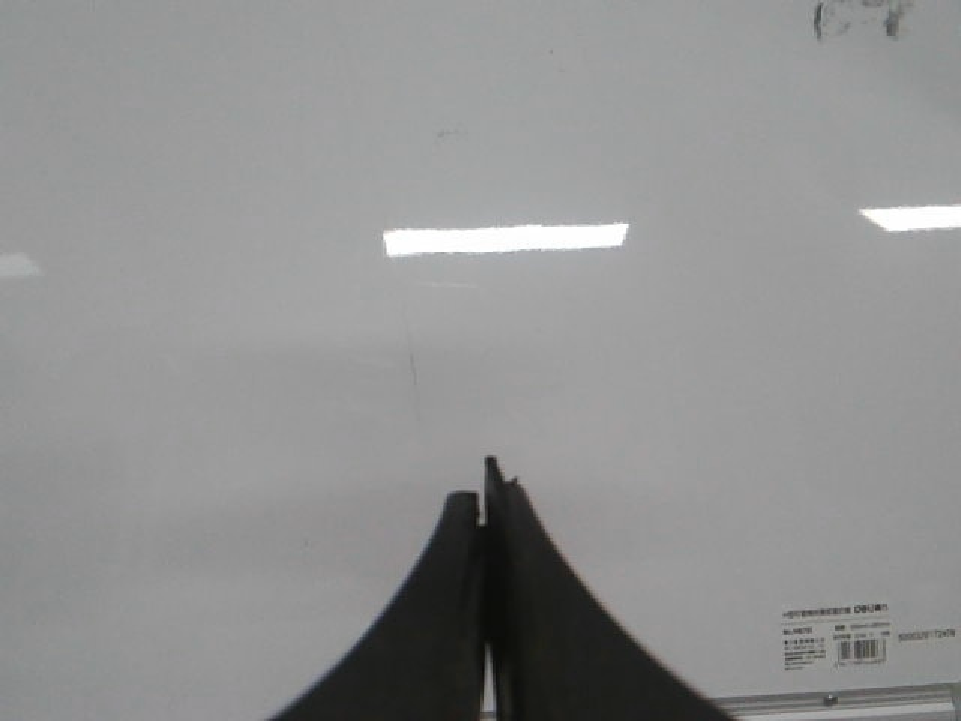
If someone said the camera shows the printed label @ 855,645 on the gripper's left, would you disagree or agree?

Disagree

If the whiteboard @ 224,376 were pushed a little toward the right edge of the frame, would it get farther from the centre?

No

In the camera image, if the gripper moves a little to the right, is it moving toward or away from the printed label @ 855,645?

Toward

